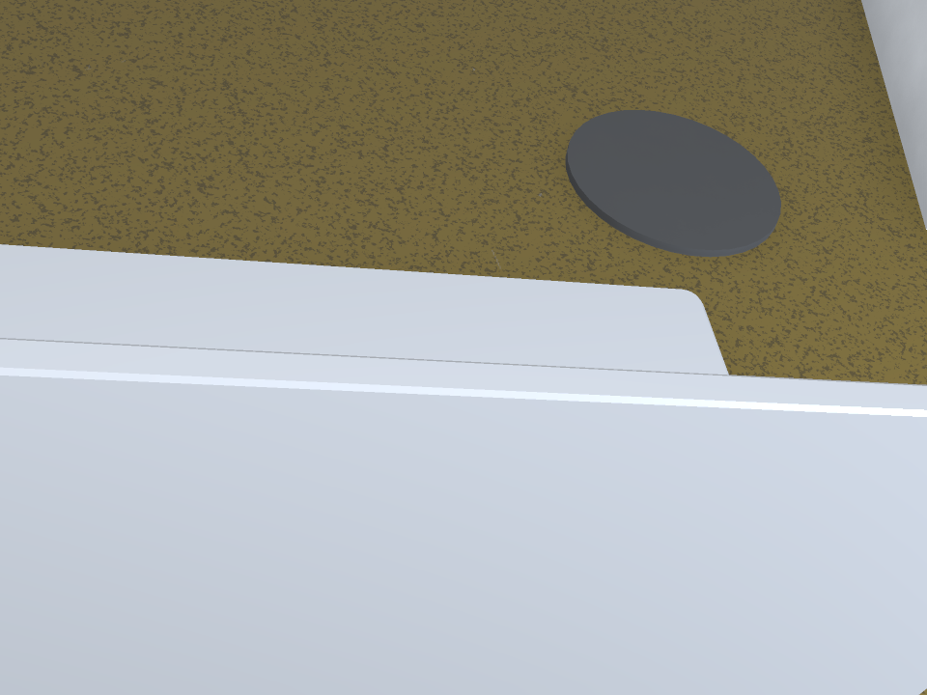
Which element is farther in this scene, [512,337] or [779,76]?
[779,76]

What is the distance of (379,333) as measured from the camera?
54.9 centimetres

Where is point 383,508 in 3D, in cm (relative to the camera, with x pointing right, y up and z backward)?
(-1.7, -3.4, -30.7)

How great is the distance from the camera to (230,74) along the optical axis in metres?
0.668

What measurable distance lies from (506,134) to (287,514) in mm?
402

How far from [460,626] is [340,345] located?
0.646 ft

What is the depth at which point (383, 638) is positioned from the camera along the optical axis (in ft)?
1.190

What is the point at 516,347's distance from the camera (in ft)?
1.835

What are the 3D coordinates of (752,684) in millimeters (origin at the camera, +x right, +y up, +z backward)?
(82, -96, -415)

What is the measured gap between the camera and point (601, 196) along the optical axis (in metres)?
0.654

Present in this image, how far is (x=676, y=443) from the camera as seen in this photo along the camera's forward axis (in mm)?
297

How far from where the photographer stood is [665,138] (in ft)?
2.293

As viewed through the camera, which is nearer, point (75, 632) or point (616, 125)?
point (75, 632)

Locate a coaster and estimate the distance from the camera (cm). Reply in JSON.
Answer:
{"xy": [673, 182], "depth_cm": 67.4}

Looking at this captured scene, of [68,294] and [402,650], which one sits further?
[68,294]

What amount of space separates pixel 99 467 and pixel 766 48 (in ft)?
1.930

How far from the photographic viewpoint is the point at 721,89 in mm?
750

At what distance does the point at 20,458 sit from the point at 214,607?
0.078 metres
